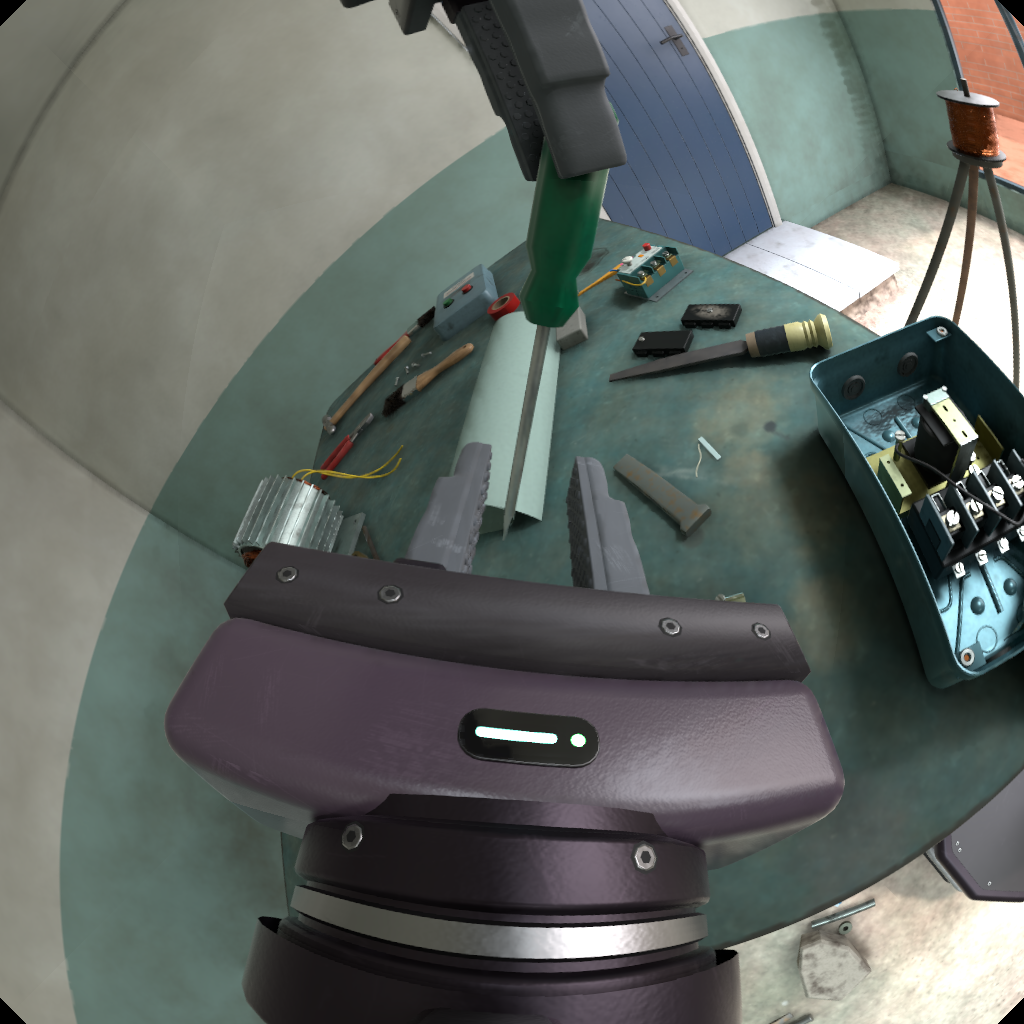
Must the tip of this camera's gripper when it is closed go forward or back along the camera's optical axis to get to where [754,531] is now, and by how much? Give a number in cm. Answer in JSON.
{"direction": "forward", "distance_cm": 11.8}

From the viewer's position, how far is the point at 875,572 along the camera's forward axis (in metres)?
0.208

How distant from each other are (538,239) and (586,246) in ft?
0.053

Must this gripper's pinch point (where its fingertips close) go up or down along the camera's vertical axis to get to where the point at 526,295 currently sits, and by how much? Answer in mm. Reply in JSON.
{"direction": "up", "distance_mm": 58}

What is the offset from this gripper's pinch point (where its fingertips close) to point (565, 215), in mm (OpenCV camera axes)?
(10, -77, -53)

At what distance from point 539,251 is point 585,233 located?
0.016 metres

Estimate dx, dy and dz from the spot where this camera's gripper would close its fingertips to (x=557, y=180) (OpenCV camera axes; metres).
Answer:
(0.007, -0.087, -0.060)

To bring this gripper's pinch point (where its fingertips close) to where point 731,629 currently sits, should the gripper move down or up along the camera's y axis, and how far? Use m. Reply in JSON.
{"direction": "down", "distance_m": 0.038}

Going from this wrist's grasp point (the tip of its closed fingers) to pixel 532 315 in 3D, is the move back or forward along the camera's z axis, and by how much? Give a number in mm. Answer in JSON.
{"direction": "back", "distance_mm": 28}

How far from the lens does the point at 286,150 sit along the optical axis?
94.7cm

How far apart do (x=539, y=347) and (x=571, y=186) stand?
0.060m

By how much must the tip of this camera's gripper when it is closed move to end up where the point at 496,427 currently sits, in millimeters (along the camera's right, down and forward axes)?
(-24, -77, 293)

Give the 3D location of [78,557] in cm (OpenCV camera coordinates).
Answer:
(-206.7, 21.7, 126.3)

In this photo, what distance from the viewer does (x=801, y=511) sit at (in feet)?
0.863

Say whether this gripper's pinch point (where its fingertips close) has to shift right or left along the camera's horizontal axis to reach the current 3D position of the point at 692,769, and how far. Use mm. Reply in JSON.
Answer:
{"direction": "right", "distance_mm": 18}

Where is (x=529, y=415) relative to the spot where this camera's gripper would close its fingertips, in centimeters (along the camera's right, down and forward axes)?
(0.0, -2.3, 0.2)

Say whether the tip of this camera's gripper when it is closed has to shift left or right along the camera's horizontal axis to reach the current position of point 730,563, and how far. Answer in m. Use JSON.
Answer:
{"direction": "right", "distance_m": 0.152}

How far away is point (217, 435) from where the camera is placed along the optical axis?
1.633 meters

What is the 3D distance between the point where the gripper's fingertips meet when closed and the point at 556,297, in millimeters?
66

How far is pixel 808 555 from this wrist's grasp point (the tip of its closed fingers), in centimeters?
22.1
